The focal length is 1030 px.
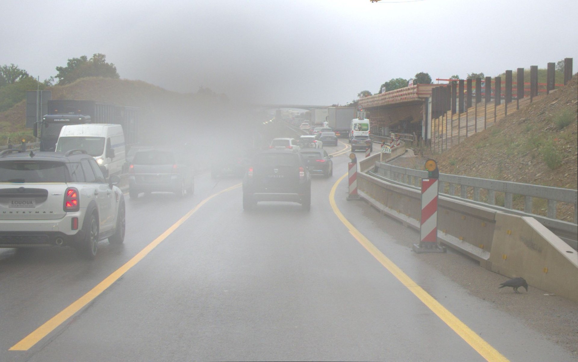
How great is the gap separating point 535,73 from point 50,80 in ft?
24.7

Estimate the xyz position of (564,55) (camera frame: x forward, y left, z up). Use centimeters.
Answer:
(1619, -436, 190)

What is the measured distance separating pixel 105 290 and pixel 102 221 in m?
2.61

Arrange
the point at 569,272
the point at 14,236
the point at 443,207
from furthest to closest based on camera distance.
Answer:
the point at 443,207, the point at 14,236, the point at 569,272

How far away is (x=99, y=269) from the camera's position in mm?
14026

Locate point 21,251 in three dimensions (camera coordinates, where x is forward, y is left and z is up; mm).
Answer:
(13863, 3565, -983)

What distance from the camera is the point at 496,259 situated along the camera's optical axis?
1408 cm

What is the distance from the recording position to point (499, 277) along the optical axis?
13.6 metres

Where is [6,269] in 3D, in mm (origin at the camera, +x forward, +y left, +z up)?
(13872, 3772, -1233)

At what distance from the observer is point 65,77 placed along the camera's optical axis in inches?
549

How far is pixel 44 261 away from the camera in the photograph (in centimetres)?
1391

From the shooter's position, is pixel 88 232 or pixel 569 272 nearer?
pixel 569 272

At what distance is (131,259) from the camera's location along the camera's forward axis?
1454cm

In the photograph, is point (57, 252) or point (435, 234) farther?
point (435, 234)

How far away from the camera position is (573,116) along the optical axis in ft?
115

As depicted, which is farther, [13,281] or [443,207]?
[443,207]

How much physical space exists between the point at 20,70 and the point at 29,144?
1.02 m

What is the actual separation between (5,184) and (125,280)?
2.29m

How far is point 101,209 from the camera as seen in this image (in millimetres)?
14111

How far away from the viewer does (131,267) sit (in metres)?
14.2

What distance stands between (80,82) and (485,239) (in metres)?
6.82

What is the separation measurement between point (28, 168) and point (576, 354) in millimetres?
8419

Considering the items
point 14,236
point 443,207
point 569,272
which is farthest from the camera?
point 443,207
